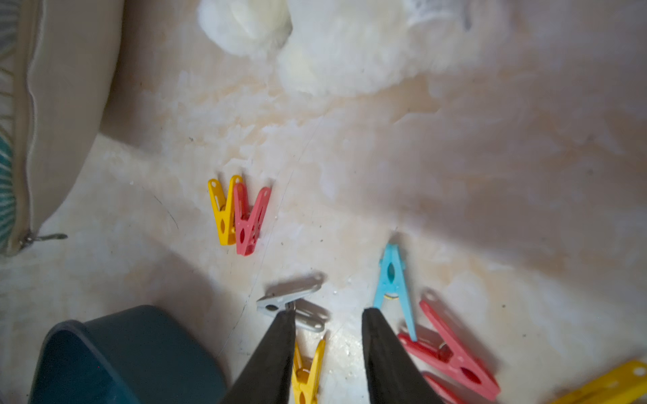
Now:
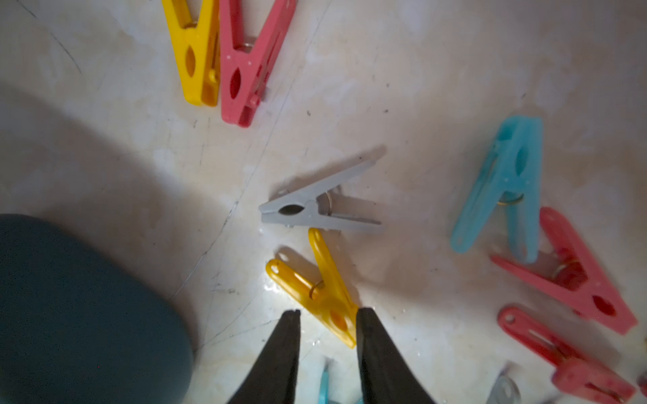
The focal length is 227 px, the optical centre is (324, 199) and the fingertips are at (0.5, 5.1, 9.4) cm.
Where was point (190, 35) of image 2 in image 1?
[222, 214]
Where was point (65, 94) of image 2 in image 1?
[171, 239]
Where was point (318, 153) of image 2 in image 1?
[289, 266]
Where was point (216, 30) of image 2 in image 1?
[233, 210]
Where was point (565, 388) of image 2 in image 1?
out of view
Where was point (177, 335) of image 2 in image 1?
[219, 382]
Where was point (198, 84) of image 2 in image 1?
[226, 236]
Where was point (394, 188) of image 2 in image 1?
[332, 286]
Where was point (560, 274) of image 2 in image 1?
[441, 349]
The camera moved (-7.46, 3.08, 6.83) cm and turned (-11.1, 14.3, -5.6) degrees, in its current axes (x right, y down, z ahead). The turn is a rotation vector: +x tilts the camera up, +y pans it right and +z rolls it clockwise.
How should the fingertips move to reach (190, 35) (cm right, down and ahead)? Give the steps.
Match in image 1: (222, 214)
Lens distortion: small, but non-square pixels can throw off triangulation
Depth ≈ 9.5 cm
Right of the camera ≈ -5.7 cm
Down from the camera ≈ -6.4 cm
From the fingertips = (right, down, depth) − fingertips = (-5.7, -6.4, 9.5) − (0.5, 5.1, 9.4) = (-6.2, -11.5, 0.1) cm
Is that point where the fingertips would close? no
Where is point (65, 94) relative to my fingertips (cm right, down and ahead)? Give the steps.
Match in image 1: (171, 239)
Lens distortion: small, but non-square pixels can throw off triangulation
Depth ≈ 11.9 cm
Right of the camera ≈ -13.7 cm
Down from the camera ≈ -5.2 cm
From the fingertips = (right, down, depth) − fingertips = (-13.7, -5.2, 11.9) − (0.5, 5.1, 9.4) = (-14.2, -10.3, 2.5) cm
Is that point where the fingertips would close? no
